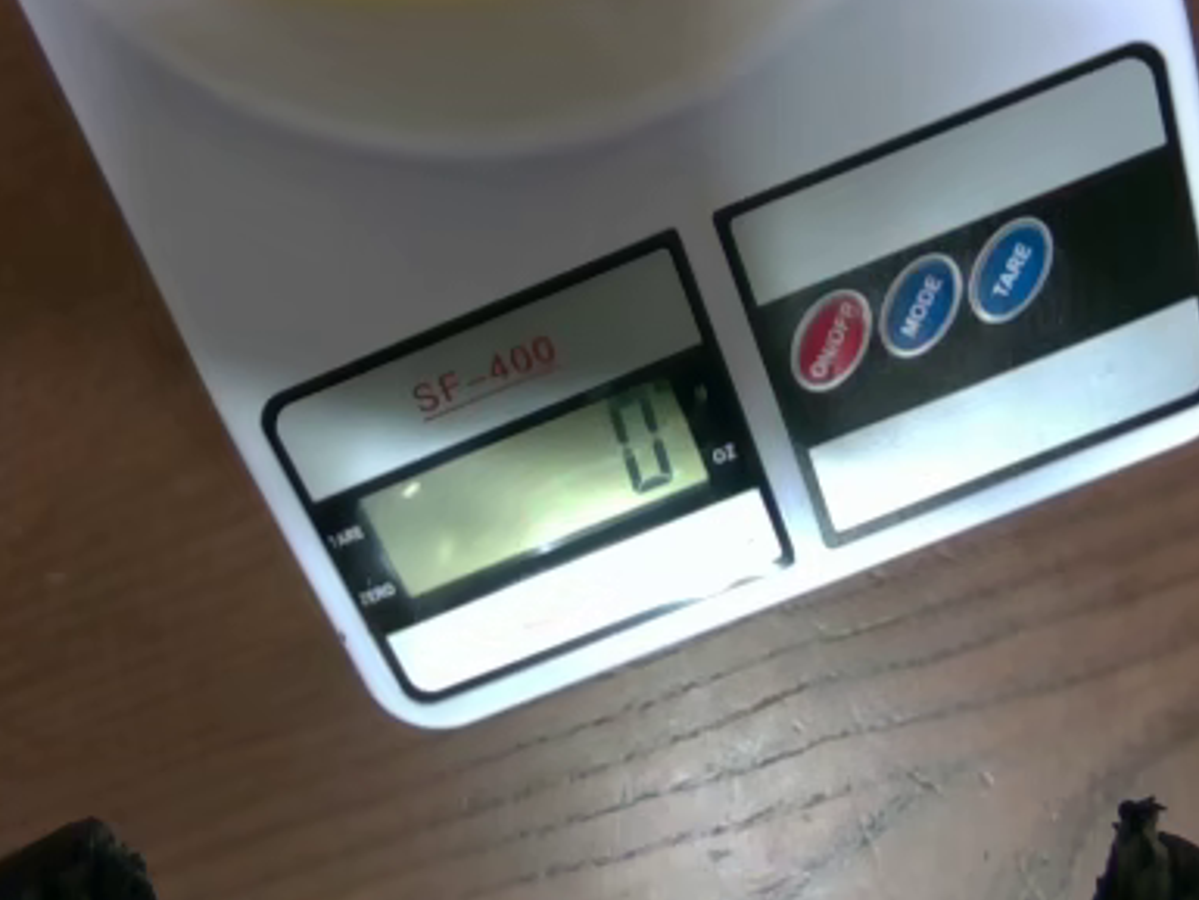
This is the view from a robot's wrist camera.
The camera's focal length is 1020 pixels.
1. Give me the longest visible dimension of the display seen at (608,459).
2.0 inches
